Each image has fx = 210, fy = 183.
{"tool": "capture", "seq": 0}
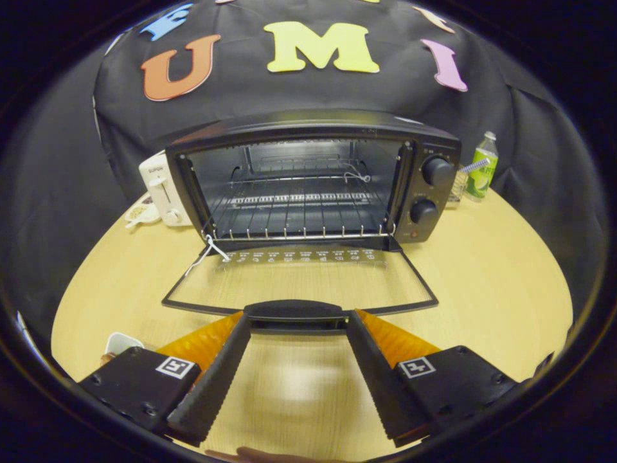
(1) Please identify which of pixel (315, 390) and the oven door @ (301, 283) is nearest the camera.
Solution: pixel (315, 390)
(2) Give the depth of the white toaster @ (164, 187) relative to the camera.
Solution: about 28.4cm
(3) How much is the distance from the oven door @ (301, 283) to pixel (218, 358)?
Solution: about 17.1cm
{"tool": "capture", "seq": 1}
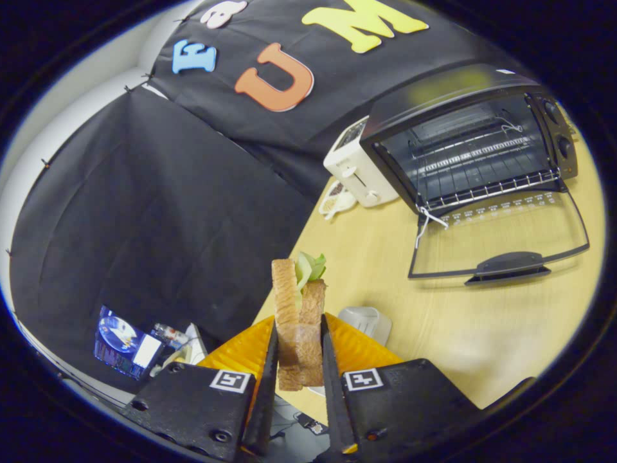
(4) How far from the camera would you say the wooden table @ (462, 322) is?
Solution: about 16.4cm
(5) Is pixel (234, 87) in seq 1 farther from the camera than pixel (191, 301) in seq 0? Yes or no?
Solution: yes
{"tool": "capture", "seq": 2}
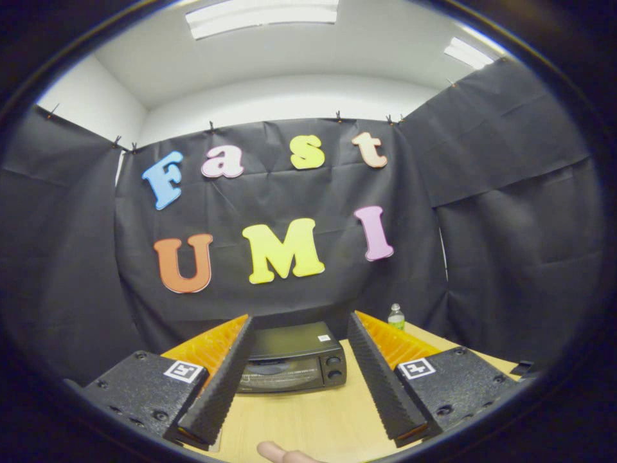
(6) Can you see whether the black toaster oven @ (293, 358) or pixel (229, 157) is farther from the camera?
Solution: pixel (229, 157)
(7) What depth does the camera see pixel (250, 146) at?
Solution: about 115.0cm
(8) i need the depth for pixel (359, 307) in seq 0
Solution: about 21.2cm
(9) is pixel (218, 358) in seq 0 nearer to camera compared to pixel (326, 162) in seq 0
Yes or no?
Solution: yes
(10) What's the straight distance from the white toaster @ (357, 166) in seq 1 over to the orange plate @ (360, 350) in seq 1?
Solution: about 35.3cm
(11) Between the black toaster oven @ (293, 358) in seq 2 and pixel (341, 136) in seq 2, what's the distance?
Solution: about 141.4cm
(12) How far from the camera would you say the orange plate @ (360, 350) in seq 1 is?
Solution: about 8.8cm
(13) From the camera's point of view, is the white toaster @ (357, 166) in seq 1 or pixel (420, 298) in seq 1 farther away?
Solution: the white toaster @ (357, 166) in seq 1
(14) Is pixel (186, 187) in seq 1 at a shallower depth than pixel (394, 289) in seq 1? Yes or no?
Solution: no
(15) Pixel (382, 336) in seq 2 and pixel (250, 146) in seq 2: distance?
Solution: about 130.0cm
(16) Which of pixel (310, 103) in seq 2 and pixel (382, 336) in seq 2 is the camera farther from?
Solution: pixel (310, 103) in seq 2
